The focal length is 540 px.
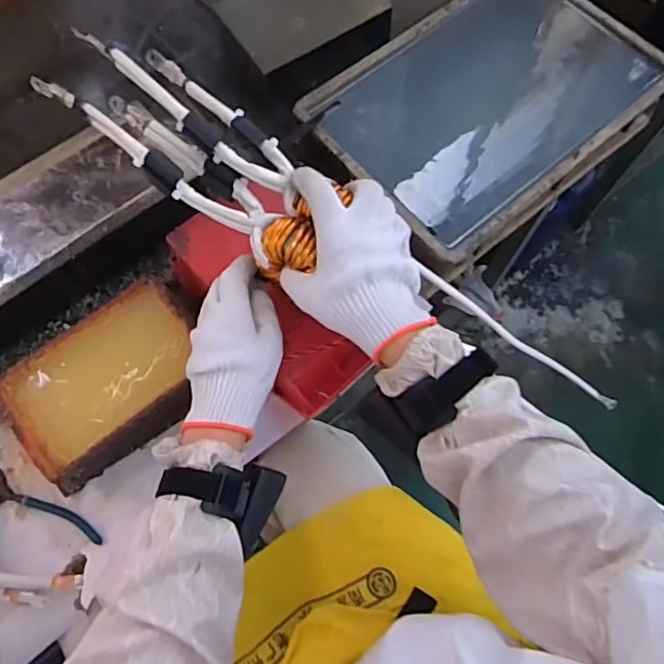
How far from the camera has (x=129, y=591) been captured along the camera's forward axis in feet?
1.127

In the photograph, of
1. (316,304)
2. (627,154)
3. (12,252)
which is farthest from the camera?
(627,154)

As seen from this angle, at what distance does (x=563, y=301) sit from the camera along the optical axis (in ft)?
5.153

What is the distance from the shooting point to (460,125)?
0.674 meters

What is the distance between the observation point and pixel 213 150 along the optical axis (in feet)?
1.467

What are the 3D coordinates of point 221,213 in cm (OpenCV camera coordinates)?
(-9.3, -10.0, 45.2)

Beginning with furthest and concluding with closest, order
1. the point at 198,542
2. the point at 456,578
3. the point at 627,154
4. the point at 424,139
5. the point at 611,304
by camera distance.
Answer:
the point at 611,304 > the point at 627,154 > the point at 424,139 > the point at 456,578 > the point at 198,542

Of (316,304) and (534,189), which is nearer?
(316,304)

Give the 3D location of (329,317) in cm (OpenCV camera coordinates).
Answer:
(-0.2, -1.1, 41.0)

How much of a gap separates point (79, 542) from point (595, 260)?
5.131 feet

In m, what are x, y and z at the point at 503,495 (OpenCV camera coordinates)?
(0.111, 0.106, 0.350)

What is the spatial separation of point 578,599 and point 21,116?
86.7 centimetres

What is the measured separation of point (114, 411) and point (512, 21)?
0.708 metres

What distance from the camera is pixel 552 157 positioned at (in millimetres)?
642

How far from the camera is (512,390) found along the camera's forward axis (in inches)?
14.78

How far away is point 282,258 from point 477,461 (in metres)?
0.214

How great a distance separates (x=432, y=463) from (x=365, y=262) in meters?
0.153

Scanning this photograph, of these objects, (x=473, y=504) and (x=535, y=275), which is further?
(x=535, y=275)

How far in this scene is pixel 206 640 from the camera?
35.0cm

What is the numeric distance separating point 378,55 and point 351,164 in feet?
0.588

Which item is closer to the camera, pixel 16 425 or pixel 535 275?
pixel 16 425

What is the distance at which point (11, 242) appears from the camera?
0.589 m

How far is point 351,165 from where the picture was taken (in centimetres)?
64.9
